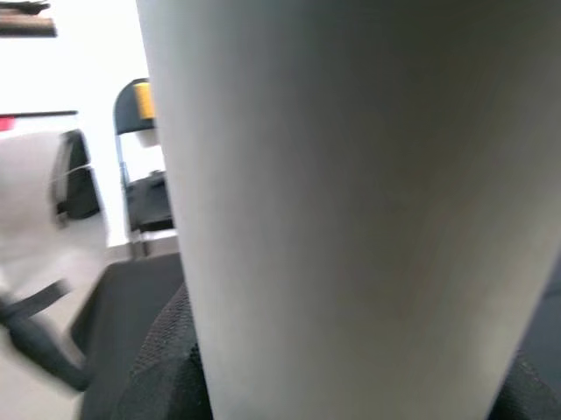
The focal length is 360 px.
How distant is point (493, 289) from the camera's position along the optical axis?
49mm

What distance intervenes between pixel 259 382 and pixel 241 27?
0.05 m

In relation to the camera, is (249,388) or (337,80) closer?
(337,80)

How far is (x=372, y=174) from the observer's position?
0.04 metres

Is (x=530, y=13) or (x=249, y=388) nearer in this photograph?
(x=530, y=13)

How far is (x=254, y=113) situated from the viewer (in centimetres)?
4.1

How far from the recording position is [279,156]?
0.04m

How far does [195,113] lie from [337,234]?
0.02 meters

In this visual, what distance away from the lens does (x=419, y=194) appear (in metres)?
0.04

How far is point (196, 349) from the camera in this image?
65 mm

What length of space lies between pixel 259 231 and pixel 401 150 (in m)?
0.02

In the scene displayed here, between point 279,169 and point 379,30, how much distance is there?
0.061 ft

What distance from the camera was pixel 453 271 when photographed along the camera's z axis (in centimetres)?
4.6

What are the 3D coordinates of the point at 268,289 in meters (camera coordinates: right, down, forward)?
(-0.002, 0.012, 0.051)

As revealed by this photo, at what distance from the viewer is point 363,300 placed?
49 mm

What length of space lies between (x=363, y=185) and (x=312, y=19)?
0.02 metres

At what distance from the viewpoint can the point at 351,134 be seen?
39 mm

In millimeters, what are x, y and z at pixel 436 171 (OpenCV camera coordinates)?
(18, -4, 40)

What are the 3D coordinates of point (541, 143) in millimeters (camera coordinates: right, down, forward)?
(30, -8, 41)

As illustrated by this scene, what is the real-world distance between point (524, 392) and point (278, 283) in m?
0.05
